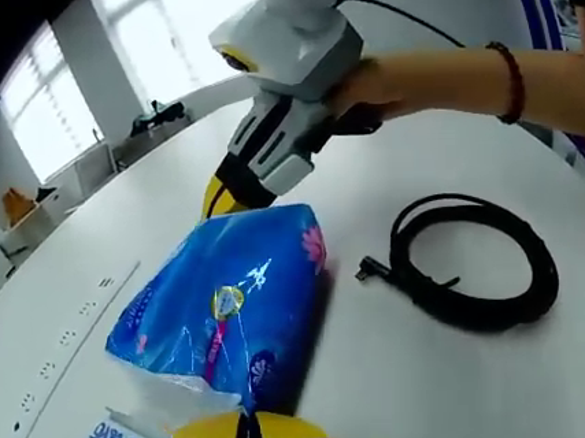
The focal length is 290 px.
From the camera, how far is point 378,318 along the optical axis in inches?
6.52

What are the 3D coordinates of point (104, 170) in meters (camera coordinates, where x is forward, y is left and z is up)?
(2.039, 1.521, 0.478)

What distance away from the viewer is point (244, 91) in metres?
2.16

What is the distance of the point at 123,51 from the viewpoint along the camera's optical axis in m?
2.11

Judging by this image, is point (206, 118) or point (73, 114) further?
point (73, 114)

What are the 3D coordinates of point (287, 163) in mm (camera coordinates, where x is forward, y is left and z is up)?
(184, 3, 36)

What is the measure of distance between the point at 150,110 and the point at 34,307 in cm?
254.1

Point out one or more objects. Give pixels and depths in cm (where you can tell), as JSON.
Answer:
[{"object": "coiled black cable", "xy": [478, 267]}, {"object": "blue plastic package", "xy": [219, 300], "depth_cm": 13.6}, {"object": "white table", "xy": [534, 396]}]

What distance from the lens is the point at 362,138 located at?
1.466 ft

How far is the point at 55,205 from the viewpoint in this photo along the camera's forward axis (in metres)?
2.22

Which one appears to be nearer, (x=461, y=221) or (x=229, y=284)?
(x=229, y=284)

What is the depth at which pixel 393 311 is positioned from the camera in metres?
0.17

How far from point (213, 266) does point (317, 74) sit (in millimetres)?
124

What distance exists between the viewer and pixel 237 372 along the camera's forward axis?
11.3 cm

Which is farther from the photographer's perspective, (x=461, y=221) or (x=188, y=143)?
(x=188, y=143)

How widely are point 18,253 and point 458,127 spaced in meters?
3.27

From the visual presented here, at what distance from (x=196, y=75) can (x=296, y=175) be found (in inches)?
97.90

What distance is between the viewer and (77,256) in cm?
40.4
